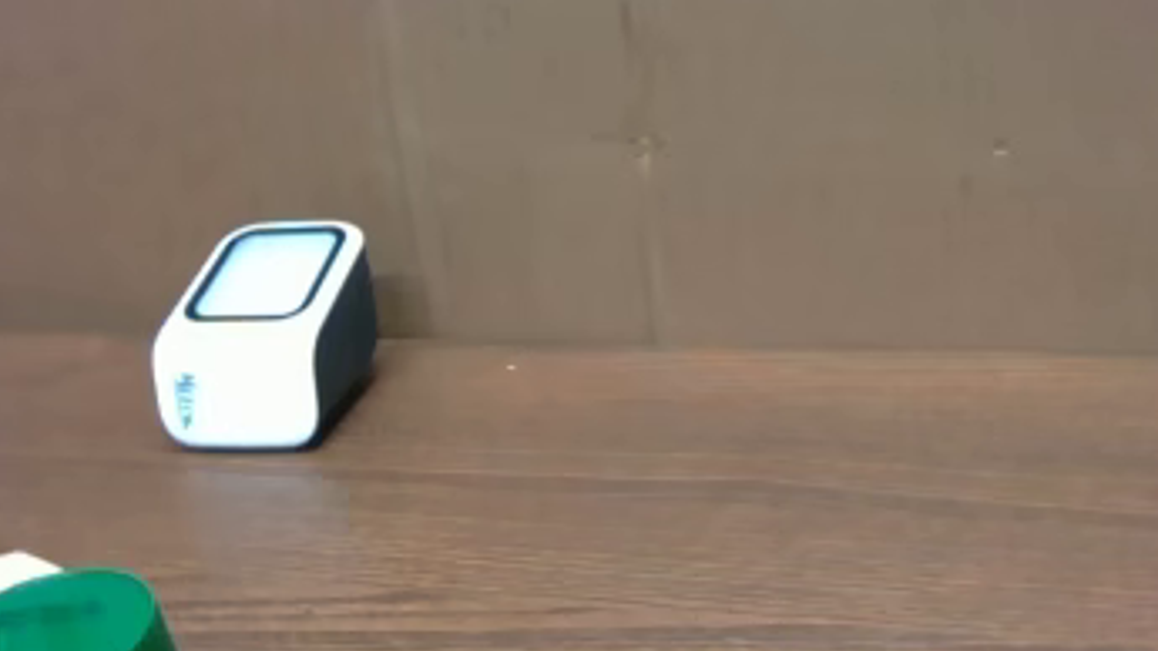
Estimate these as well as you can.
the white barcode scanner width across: 116 mm
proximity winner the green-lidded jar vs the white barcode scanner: the green-lidded jar
